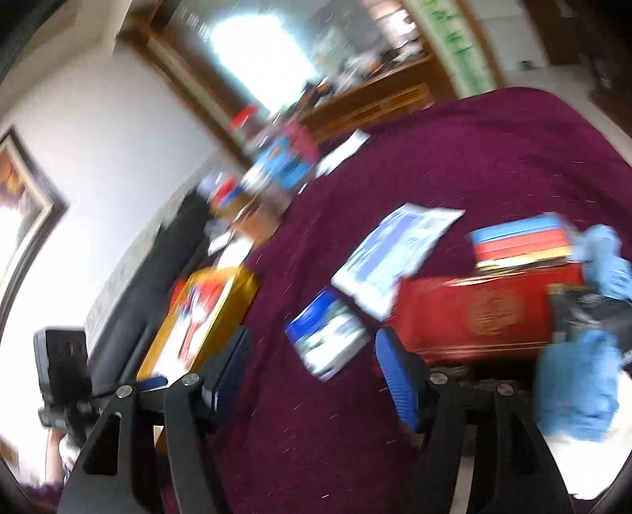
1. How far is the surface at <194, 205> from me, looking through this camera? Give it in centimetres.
around 139.7 cm
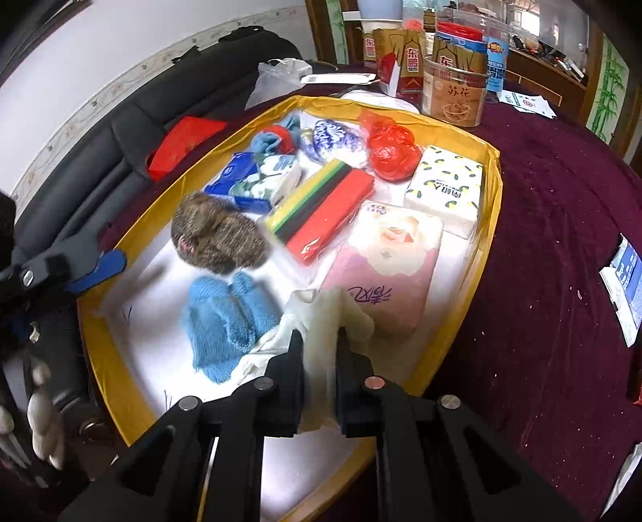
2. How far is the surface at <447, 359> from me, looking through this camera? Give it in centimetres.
around 12.1 cm
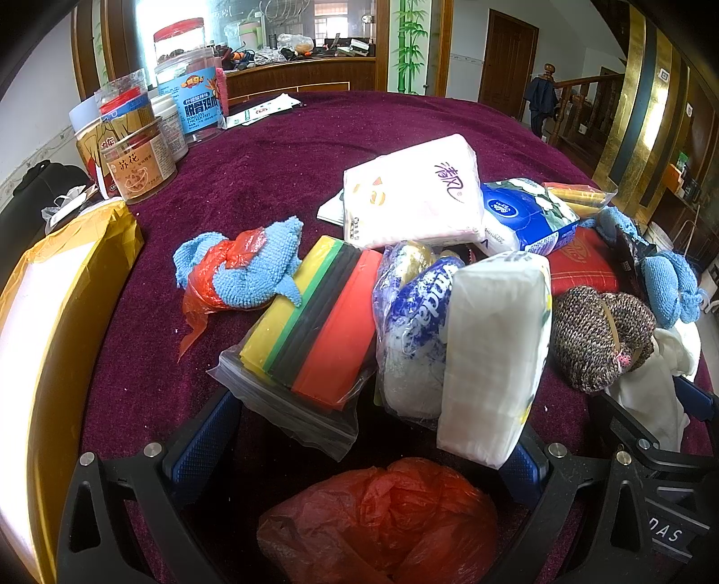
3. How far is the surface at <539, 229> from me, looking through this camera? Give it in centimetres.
around 11.3 cm
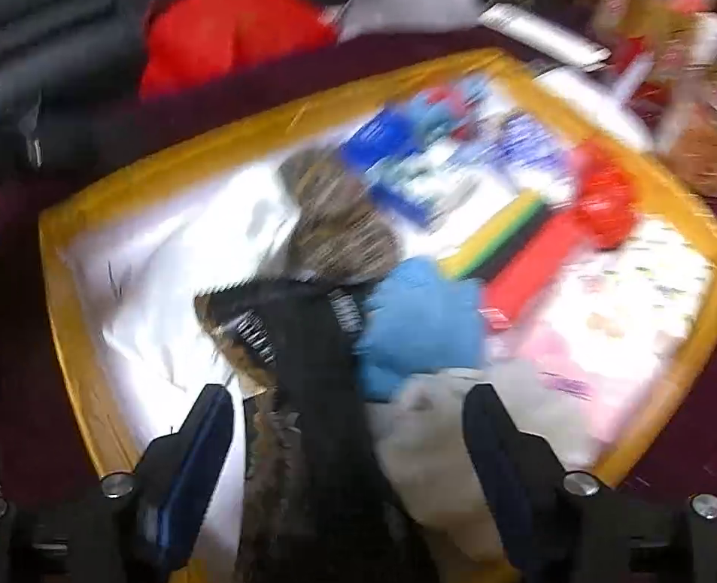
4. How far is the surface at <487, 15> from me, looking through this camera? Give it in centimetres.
around 39.9 cm
